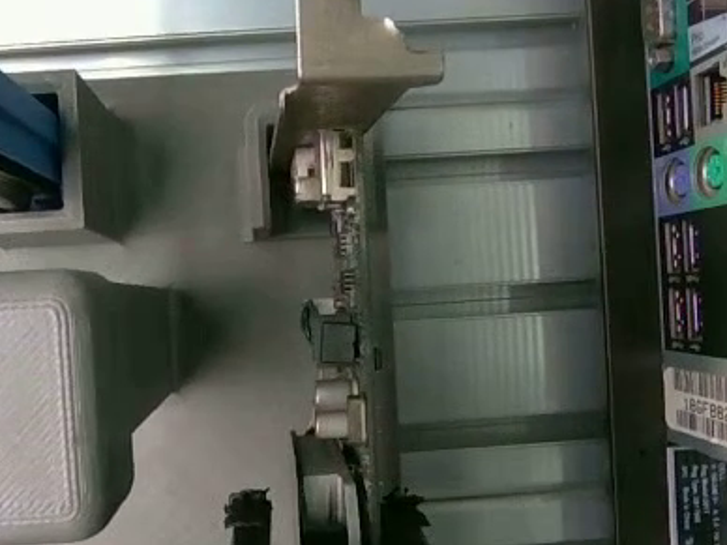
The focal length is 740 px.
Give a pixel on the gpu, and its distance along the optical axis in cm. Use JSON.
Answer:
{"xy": [341, 317], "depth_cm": 14.6}

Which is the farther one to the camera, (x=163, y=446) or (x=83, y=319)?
(x=163, y=446)

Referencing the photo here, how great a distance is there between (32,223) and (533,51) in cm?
15.0

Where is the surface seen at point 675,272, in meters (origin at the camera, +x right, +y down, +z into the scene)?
(0.083, 0.000, 0.207)

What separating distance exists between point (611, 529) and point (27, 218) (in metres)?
0.186

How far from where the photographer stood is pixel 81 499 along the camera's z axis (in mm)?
71

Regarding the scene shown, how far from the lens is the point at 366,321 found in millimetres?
144

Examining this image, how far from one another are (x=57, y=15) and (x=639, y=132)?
0.560 feet

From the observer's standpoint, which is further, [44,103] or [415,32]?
[415,32]

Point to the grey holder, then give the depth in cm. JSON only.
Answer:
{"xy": [102, 167], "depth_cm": 18.4}

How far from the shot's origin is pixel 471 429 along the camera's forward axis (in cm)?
22.2

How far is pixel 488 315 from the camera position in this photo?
0.223 m

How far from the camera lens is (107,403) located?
7.5 cm

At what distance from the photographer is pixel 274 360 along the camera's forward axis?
8.32 inches

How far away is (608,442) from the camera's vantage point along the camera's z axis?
22.5 cm

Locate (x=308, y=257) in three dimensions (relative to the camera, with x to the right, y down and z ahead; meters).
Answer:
(-0.016, -0.004, 0.213)

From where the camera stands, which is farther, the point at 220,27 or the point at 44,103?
the point at 220,27

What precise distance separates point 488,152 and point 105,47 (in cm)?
11.7

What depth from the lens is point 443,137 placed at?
223 millimetres
